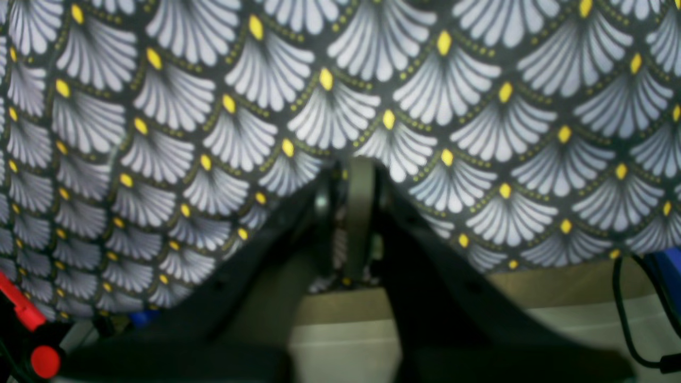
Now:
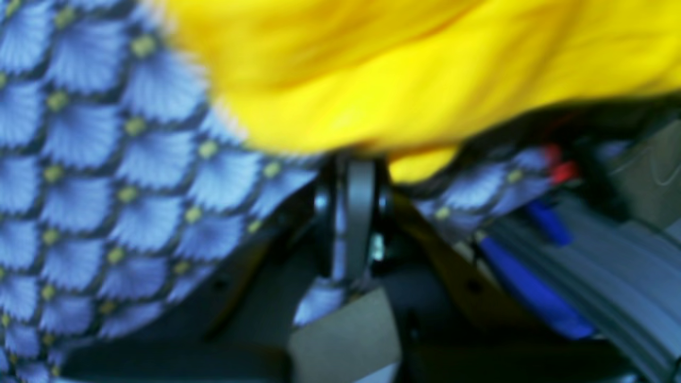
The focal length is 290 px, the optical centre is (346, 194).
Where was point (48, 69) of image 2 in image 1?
out of view
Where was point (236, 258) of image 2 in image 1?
on the gripper
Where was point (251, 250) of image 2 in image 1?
on the gripper
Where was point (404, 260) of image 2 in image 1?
on the gripper
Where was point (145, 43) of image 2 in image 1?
out of view
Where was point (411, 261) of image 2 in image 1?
on the gripper
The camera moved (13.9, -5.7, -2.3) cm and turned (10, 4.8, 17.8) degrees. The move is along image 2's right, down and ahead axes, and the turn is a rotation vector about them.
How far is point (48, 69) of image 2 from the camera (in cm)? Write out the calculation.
Match in image 1: out of view, so can't triangulate
Estimated depth ~ 9.5 cm
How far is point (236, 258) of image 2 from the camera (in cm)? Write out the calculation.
Match in image 1: it moves with the camera, so can't triangulate
Estimated depth ~ 7.0 cm
